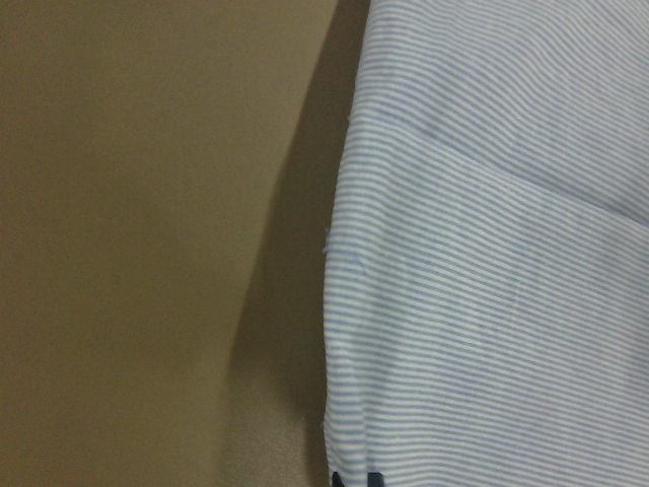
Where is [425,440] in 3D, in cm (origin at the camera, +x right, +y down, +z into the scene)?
(3.5, 6.7, 16.2)

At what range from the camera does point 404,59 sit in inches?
6.51

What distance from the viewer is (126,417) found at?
155 mm

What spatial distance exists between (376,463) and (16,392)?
0.116 metres

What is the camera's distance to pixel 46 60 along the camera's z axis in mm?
150

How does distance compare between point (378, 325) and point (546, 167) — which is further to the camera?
point (546, 167)

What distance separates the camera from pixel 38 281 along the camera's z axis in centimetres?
14.8

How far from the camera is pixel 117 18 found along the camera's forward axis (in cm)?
15.6

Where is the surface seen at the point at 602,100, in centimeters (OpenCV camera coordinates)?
(11.7, -6.1, 19.8)

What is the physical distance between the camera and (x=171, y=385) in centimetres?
15.9

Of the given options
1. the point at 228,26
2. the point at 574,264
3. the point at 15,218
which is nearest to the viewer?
the point at 15,218

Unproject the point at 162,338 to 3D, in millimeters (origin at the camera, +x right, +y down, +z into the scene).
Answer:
(-54, 31, 159)

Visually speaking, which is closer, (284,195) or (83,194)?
(83,194)

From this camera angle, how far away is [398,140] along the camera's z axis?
0.528 feet

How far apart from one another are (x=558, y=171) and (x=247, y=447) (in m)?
0.159

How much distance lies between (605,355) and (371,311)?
0.114 metres

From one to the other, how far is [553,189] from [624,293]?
0.057 m

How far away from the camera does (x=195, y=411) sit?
0.529ft

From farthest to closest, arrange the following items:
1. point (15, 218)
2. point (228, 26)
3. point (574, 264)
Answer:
1. point (574, 264)
2. point (228, 26)
3. point (15, 218)

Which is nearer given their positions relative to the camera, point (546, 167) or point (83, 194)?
point (83, 194)

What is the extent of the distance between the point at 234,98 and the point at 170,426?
0.381 ft

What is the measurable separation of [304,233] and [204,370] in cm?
5.9

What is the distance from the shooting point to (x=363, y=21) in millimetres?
177
